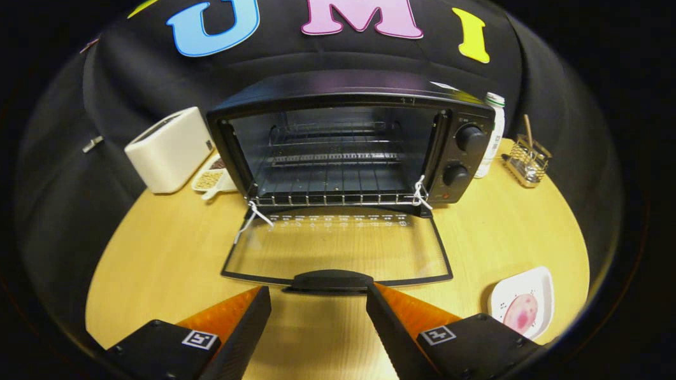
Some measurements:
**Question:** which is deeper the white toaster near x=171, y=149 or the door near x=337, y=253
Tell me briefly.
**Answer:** Farther: the white toaster

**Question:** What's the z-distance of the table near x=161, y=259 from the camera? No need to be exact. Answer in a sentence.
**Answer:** I'd estimate 240 mm.

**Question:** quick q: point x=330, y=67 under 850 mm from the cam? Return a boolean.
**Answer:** true

